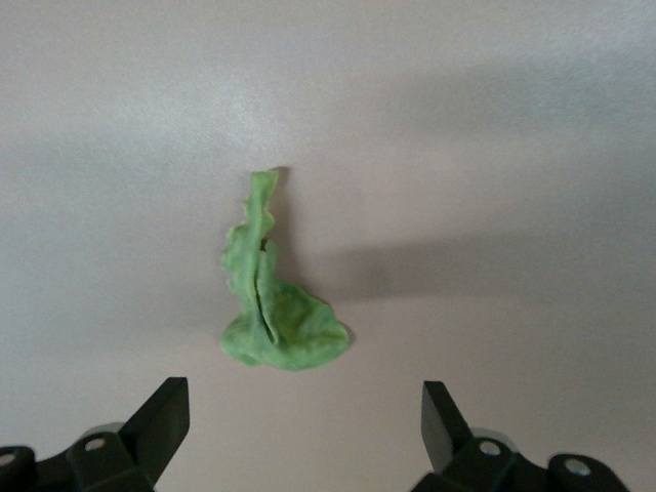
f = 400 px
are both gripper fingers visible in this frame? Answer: yes, both are
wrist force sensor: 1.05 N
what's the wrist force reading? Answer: 1.05 N
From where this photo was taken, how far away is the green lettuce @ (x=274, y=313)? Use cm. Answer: 23.2cm.
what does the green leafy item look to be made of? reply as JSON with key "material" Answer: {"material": "fabric"}
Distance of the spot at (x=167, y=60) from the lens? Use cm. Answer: 22.0cm.
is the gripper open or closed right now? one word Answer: open
